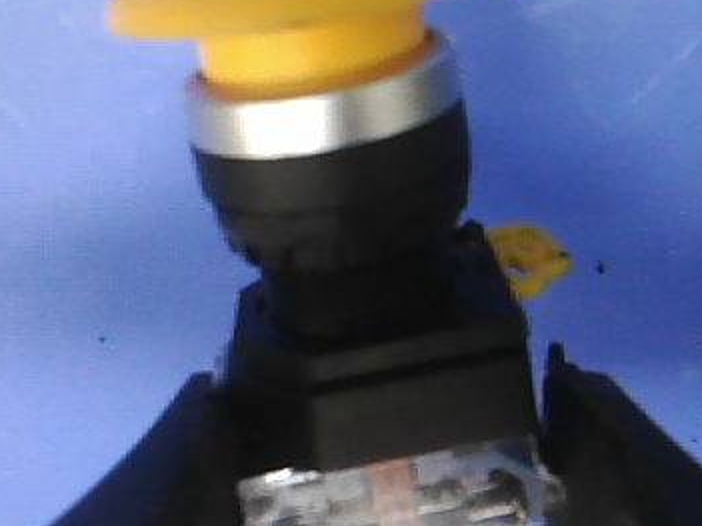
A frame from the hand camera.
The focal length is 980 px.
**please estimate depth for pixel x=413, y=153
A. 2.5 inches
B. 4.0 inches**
B

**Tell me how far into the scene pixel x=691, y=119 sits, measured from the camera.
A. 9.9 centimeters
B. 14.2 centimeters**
B

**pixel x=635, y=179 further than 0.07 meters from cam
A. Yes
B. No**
A

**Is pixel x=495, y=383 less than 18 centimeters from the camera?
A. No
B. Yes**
B

